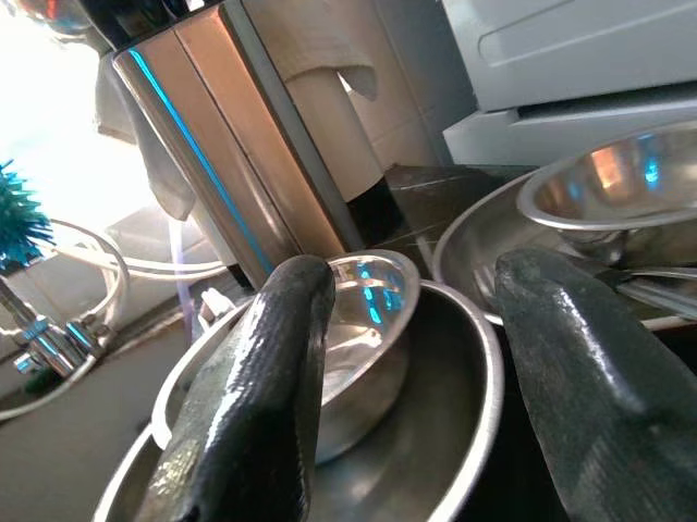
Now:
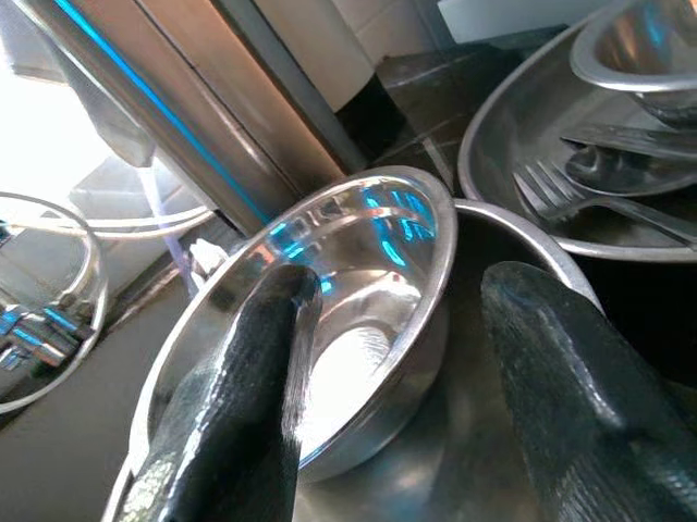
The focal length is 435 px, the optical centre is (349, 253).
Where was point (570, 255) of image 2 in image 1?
[493, 326]
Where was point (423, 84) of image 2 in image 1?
[420, 192]
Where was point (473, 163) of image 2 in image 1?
[442, 257]
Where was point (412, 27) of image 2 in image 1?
[420, 144]
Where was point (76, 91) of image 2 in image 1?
[142, 152]
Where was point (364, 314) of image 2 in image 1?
[347, 360]
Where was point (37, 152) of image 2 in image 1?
[84, 192]
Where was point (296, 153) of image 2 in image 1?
[310, 230]
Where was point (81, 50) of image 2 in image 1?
[163, 127]
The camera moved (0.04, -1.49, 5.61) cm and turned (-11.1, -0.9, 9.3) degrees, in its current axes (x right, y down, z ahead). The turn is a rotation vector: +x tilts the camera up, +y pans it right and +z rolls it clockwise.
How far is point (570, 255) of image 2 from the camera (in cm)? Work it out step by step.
In image 1: (493, 326)
Lens distortion: small
Corrected for the turn = (493, 326) rotated by (11.1, 0.9, -9.3) degrees = (502, 217)
Shift in x = 502 - 570 = -68 px
Pixels from centre = 502 - 349 = 153 px
Depth = (focal length * move right - pixels from centre * move ahead) / shift = (435 * 0.04 - 153 * 5.61) / (-68) = (17.4 - 858.33) / (-68) = -840.93 / (-68) = 12.4 cm
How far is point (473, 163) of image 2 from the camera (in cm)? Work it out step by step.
In image 1: (442, 257)
Lens distortion: small
Corrected for the turn = (442, 257) rotated by (11.1, 0.9, -9.3) degrees = (444, 156)
Shift in x = 444 - 473 = -29 px
Pixels from centre = 444 - 349 = 95 px
Depth = (focal length * move right - pixels from centre * move ahead) / shift = (435 * 0.04 - 95 * 5.61) / (-29) = (17.4 - 532.95) / (-29) = -515.55 / (-29) = 17.8 cm
